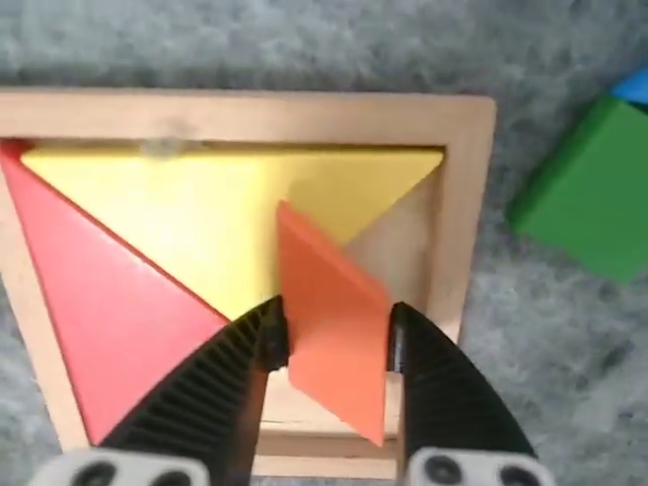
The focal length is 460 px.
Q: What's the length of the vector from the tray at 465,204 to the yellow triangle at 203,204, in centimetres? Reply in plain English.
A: The real-world distance between the tray at 465,204 and the yellow triangle at 203,204 is approximately 6.4 centimeters.
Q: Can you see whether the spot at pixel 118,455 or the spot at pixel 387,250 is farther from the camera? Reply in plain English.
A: In this photo, of the spot at pixel 118,455 and the spot at pixel 387,250, the more distant one is the spot at pixel 387,250.
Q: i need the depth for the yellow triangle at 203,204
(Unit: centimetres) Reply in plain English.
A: In camera coordinates, the yellow triangle at 203,204 has a depth of 11.1 centimeters.
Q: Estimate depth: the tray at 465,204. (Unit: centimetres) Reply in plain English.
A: The picture puts the tray at 465,204 at a depth of 11.3 centimeters.
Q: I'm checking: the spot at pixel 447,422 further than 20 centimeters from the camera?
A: no
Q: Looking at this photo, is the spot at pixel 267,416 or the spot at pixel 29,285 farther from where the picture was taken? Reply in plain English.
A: Of the two, the spot at pixel 267,416 and the spot at pixel 29,285, the farther is the spot at pixel 267,416.
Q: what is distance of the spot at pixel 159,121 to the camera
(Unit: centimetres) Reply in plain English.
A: Along the camera's viewing axis, the spot at pixel 159,121 is 10.4 centimeters out.
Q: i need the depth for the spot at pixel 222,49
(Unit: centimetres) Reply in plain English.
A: The z-distance from the camera to the spot at pixel 222,49 is 10.5 centimeters.
